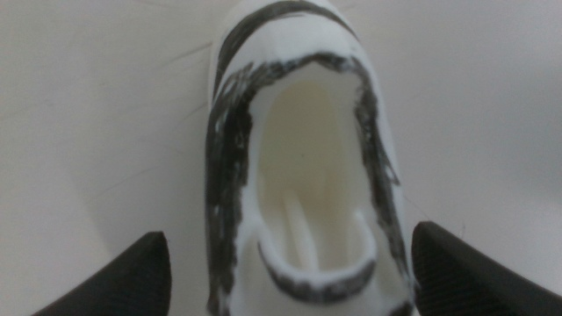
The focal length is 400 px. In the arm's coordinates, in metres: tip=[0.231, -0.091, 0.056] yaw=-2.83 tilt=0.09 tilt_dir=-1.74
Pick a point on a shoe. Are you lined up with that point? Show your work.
Shoe: at (303, 167)
Spot straight below the gripper: (294, 261)
Error right in the image ≈ 0.005 m
Error up in the image ≈ 0.025 m
Image right, in the arm's axes = (cos(yaw), sin(yaw)) = (cos(-2.83), sin(-2.83)) = (-0.952, -0.307)
Image up, in the arm's axes = (-sin(yaw), cos(yaw)) = (0.307, -0.952)
Move = error right × image right + error up × image up = 0.005 × (-0.952, -0.307) + 0.025 × (0.307, -0.952) = (0.003, -0.025) m
New position = tip + move = (0.231, -0.091) + (0.003, -0.025) = (0.234, -0.116) m
Length of the move = √(0.003² + (-0.025)²) = 0.025 m
Lined up (within 0.02 m)? 0.025 ≥ 0.02, so no
